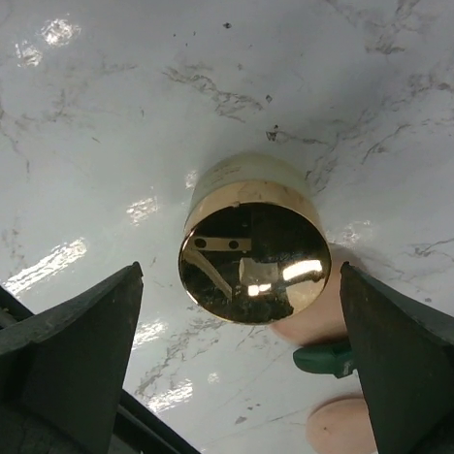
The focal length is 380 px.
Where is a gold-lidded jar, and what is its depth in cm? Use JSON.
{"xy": [253, 252], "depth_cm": 13.3}
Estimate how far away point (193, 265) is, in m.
0.136
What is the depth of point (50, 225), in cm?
18.1
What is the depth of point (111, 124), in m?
0.157
